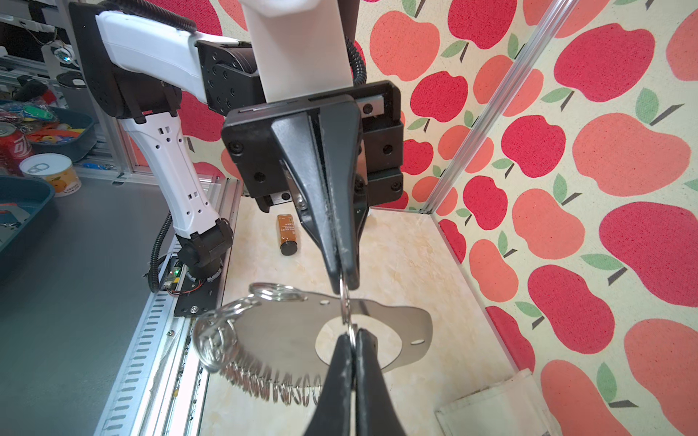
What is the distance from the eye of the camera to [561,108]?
624mm

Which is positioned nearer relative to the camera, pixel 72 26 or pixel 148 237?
pixel 72 26

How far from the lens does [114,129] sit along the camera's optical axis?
610 millimetres

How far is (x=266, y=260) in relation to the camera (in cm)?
62.4

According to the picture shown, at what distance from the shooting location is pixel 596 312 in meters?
0.52

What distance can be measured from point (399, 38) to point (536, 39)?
1.269ft

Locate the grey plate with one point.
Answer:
(287, 332)

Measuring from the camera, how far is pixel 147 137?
0.36 metres

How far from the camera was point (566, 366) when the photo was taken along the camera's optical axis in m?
0.56

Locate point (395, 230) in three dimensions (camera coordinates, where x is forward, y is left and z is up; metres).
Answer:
(0.859, -0.152, -0.075)

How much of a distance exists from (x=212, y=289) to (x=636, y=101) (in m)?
0.96

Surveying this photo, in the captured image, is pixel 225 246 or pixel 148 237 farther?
pixel 148 237

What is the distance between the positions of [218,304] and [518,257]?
2.534 feet

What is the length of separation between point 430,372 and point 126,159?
3.059 feet

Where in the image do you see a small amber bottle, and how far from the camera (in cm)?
(287, 234), 65.1 cm

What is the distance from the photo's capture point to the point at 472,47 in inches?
26.02

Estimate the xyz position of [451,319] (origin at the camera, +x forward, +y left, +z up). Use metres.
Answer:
(0.674, -0.273, -0.288)

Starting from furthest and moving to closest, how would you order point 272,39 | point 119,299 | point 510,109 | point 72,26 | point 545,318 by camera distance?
1. point 510,109
2. point 545,318
3. point 119,299
4. point 72,26
5. point 272,39

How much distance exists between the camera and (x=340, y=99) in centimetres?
12.6
